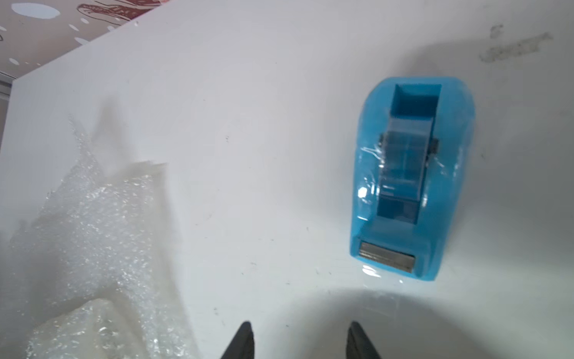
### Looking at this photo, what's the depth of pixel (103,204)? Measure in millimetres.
313 mm

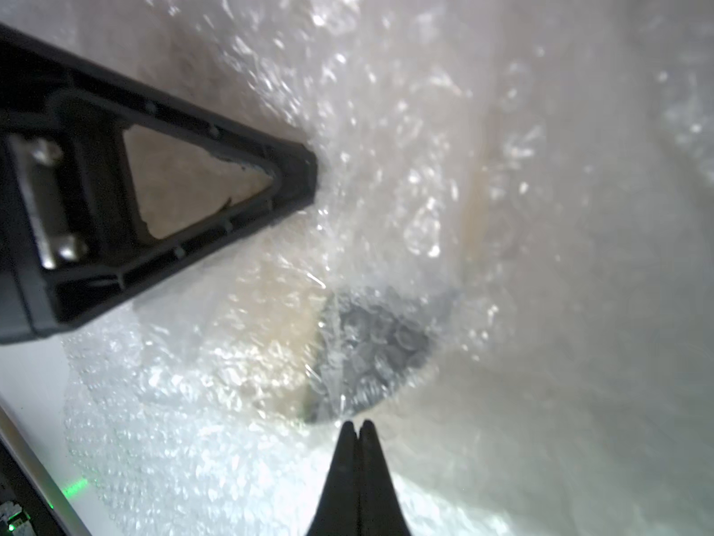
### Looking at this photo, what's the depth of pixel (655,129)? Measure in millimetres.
74 mm

